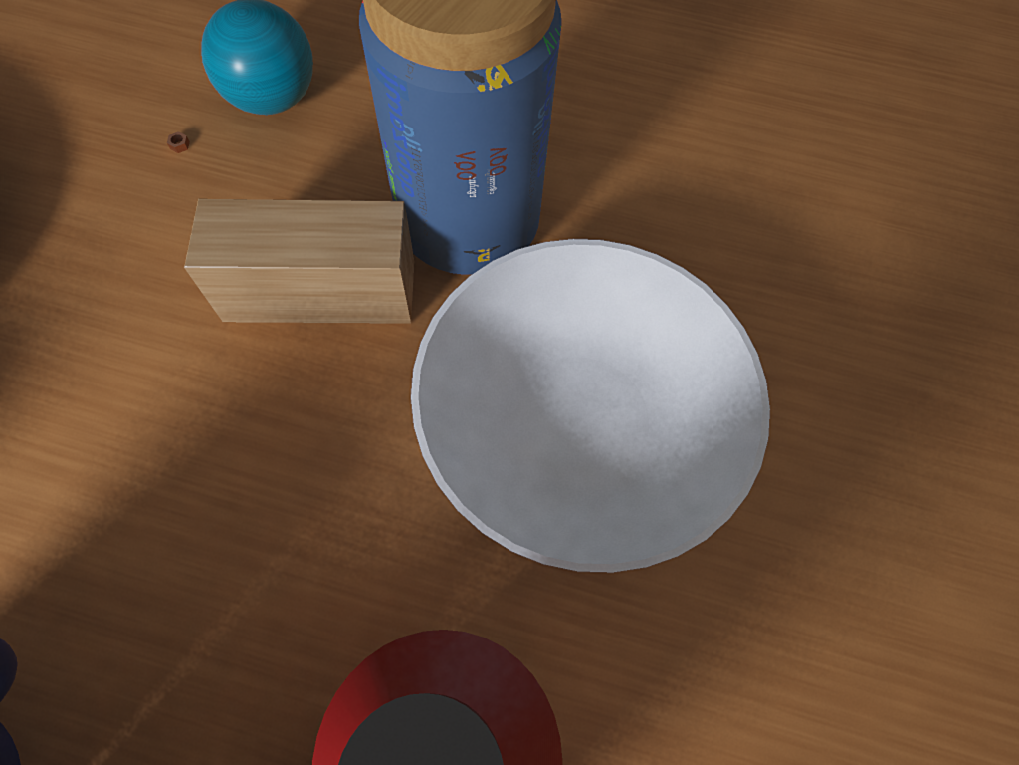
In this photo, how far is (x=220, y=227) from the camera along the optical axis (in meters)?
0.313

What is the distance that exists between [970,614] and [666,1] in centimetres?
38.3

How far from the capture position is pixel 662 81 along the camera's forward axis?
16.66 inches

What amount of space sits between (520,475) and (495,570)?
43mm

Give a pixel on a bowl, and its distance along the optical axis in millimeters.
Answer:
(590, 405), 334 millimeters

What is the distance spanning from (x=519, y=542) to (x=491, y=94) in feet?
0.547

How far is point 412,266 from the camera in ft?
1.175

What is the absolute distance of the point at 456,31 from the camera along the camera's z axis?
0.234 m

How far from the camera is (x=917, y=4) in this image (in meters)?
0.457

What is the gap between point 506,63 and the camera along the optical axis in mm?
250

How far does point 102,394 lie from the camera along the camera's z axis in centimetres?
33.3

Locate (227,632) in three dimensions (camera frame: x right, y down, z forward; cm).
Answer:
(-11.6, 10.3, 29.3)

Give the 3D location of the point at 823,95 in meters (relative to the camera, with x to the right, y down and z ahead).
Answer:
(0.187, -0.171, 0.423)

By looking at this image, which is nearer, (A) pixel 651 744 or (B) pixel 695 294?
(A) pixel 651 744

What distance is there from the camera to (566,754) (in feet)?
0.915

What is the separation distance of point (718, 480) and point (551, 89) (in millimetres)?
173

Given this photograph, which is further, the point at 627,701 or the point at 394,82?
the point at 627,701

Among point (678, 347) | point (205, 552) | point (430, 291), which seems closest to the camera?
point (205, 552)

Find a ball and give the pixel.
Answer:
(257,56)
